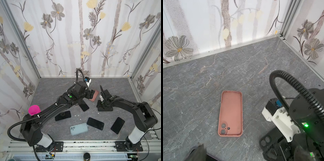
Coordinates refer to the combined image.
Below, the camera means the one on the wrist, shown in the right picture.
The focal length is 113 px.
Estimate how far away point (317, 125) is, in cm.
14.3
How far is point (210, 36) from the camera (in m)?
0.495
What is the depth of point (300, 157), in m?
0.083
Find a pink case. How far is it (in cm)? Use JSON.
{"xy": [231, 113], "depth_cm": 37.9}
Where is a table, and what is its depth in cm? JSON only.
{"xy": [172, 100], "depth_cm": 36.9}
